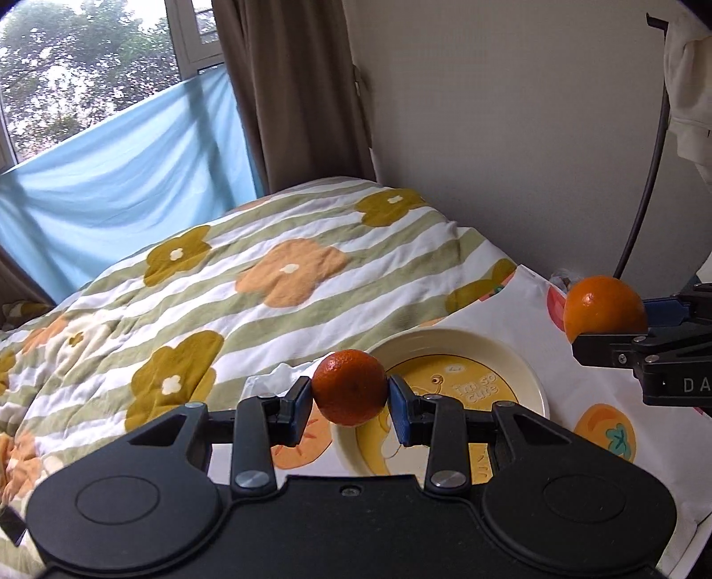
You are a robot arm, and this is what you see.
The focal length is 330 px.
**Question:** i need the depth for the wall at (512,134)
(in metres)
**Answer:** 0.751

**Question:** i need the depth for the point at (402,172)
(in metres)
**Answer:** 1.296

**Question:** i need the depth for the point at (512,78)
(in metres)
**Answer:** 0.641

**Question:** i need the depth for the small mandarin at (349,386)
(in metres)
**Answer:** 0.138

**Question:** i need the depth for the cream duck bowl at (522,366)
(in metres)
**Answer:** 0.299

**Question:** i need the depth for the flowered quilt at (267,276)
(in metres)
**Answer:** 0.849

